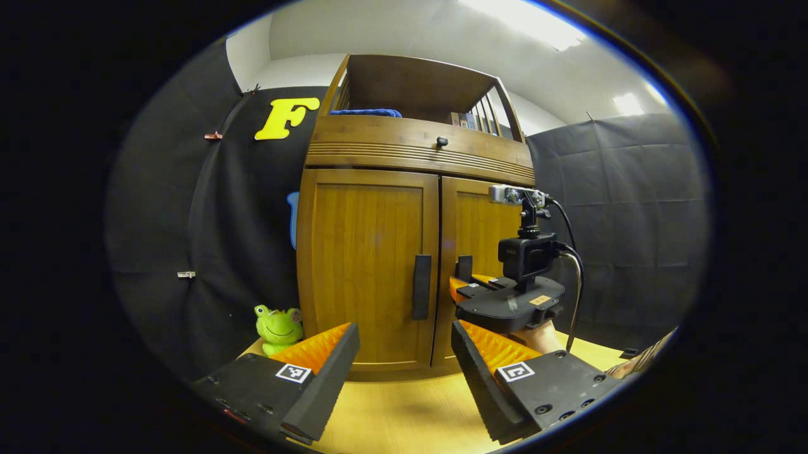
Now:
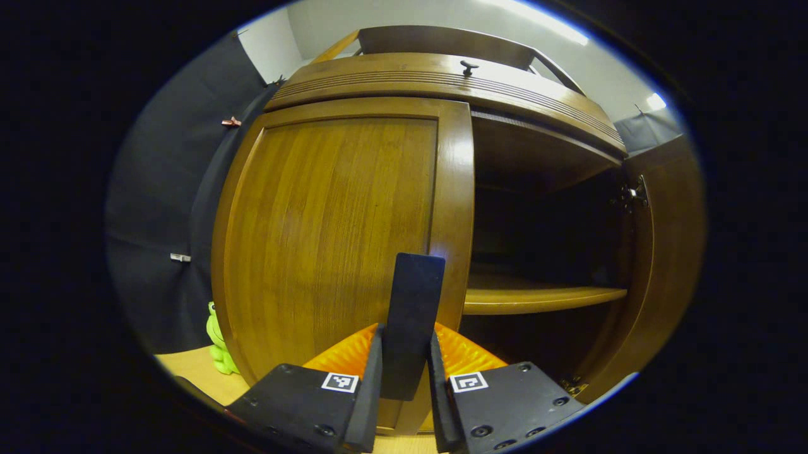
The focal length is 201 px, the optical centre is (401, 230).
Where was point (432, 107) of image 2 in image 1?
[419, 180]
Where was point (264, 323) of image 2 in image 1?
[344, 297]
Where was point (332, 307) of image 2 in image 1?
[384, 278]
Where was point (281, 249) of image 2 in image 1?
[354, 256]
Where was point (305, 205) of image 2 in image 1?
[365, 235]
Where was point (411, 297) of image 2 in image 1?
[422, 267]
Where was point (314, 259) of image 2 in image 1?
[373, 259]
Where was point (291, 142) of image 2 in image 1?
[344, 198]
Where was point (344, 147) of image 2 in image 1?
[379, 204]
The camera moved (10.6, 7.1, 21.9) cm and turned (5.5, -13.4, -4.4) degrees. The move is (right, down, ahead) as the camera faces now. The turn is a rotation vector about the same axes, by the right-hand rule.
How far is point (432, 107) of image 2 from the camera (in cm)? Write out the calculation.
In image 1: (419, 180)
Lens distortion: too large to triangulate
Estimated depth: about 16.9 cm
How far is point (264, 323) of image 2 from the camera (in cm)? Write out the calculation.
In image 1: (344, 297)
Lens distortion: too large to triangulate
Estimated depth: about 15.7 cm
